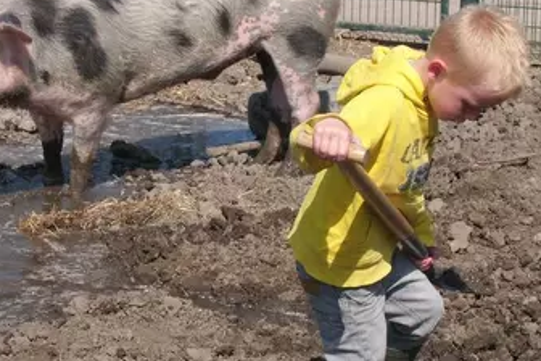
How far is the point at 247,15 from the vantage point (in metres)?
8.11

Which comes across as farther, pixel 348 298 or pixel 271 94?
pixel 271 94

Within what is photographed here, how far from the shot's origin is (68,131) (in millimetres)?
9088

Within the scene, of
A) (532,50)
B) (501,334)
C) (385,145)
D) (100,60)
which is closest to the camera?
(385,145)

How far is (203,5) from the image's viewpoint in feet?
26.1

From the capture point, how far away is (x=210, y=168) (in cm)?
832

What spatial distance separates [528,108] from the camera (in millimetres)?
8710

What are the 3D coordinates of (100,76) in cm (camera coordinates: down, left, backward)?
(-51, 83, -774)

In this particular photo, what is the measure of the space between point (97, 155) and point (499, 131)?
213 cm

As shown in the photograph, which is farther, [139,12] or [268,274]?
[139,12]

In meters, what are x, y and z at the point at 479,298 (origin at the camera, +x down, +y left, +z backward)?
(0.46, -0.80, -6.12)

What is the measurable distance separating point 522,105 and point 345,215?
4.68 metres

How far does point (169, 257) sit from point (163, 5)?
5.49 feet

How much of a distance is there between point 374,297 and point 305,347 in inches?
53.2

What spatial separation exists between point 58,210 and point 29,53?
0.76 m

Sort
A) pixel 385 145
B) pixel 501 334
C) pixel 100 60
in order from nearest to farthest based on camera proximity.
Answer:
pixel 385 145 < pixel 501 334 < pixel 100 60

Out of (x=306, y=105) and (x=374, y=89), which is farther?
(x=306, y=105)

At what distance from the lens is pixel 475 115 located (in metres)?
4.30

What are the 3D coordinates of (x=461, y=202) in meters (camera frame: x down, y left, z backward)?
(0.10, -0.86, -7.16)

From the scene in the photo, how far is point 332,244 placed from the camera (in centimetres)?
432

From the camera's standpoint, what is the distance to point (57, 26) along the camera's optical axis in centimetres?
763

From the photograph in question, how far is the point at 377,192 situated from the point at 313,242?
341mm

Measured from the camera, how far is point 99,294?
633 centimetres
